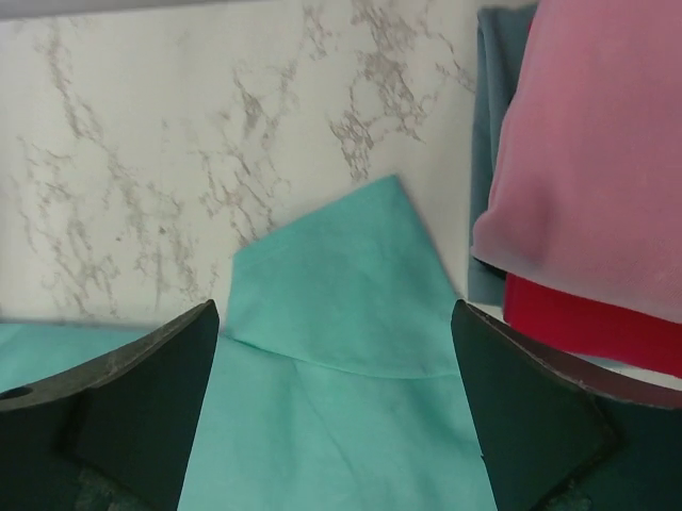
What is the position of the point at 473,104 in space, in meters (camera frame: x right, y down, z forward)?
(0.091, -0.103, 0.280)

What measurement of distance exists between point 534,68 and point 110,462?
176mm

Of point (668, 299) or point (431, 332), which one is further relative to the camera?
point (431, 332)

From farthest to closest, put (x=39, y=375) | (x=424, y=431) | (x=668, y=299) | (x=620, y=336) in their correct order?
(x=39, y=375)
(x=424, y=431)
(x=620, y=336)
(x=668, y=299)

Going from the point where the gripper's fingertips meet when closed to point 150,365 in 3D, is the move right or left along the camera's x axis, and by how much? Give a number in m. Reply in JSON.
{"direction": "left", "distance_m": 0.042}

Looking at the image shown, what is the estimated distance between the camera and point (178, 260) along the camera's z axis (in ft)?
1.02

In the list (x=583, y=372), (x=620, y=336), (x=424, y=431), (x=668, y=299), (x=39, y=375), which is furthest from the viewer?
(x=39, y=375)

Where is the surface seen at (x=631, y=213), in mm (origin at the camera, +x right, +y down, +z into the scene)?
(96, -14, 135)

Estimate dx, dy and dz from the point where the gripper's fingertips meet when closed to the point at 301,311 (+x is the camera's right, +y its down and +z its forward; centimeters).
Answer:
(-2.5, 1.8, 14.6)

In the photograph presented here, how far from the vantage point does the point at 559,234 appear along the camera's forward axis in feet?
0.47

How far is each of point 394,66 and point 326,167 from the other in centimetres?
8.5

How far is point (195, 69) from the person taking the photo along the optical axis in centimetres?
31.5

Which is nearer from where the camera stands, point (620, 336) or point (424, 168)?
point (620, 336)

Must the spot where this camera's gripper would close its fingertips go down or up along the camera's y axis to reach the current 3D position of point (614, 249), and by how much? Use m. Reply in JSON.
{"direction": "up", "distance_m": 0.023}

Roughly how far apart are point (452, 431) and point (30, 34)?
0.45m

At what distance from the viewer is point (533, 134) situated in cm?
14.9

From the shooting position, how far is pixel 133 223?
0.32 meters

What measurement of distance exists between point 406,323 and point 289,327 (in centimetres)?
8.2

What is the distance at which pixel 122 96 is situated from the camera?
32.5 cm

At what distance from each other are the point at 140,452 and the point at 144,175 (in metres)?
0.27

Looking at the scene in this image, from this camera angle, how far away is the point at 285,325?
296 mm

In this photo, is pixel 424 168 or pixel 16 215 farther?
pixel 16 215

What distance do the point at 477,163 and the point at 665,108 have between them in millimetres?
146

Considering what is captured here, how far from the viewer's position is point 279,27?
30.5cm

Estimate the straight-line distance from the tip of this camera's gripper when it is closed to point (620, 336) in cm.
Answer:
12.4

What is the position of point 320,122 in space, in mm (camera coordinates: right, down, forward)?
(-13, -96, 297)

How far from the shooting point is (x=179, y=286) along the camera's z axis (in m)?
0.31
